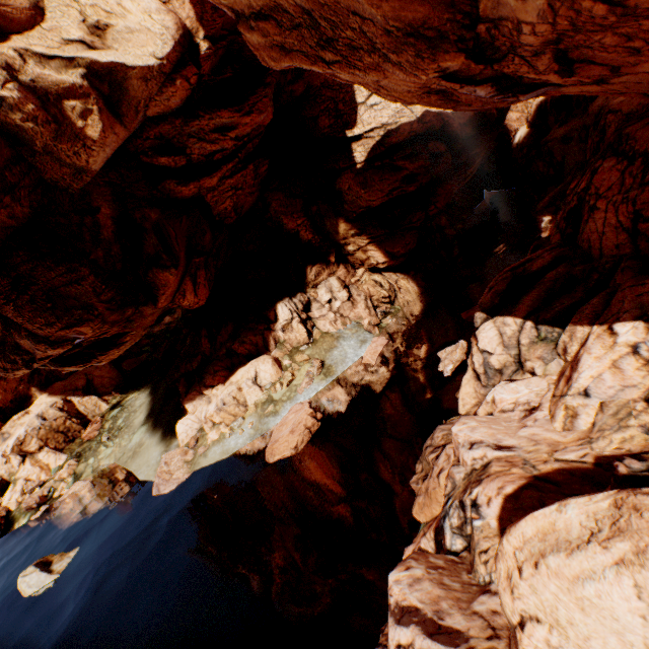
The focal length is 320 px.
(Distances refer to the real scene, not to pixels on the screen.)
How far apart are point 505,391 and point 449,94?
44.4 feet

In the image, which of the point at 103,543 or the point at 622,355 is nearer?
the point at 622,355

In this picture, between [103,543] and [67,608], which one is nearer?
[67,608]

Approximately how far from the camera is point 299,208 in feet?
98.9

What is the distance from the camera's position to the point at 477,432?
8.84 meters

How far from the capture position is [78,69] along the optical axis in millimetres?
14516

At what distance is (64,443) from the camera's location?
1593 inches

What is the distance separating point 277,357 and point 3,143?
2128cm

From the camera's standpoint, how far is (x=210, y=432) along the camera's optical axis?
26.9m

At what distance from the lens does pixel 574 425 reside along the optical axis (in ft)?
24.8

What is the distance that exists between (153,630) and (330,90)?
1475 inches

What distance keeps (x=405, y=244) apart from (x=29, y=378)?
55.9m

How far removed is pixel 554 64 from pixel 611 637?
12.1 metres

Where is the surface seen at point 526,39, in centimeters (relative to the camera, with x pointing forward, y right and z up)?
(797, 497, 701)

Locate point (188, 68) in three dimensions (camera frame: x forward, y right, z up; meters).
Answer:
(16.56, -6.96, 13.07)

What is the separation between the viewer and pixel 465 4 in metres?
8.50

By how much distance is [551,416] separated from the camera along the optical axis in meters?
8.38

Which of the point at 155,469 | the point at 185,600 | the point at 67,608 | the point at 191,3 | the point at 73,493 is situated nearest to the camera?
the point at 185,600

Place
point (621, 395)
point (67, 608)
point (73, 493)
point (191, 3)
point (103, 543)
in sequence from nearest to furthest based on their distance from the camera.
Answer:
point (621, 395), point (191, 3), point (67, 608), point (103, 543), point (73, 493)

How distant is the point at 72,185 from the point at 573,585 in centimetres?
2430

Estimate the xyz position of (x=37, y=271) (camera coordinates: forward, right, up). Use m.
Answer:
(18.94, -16.78, 3.11)

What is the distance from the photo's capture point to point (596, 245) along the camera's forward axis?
387 inches

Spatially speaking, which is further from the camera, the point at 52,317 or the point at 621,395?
the point at 52,317
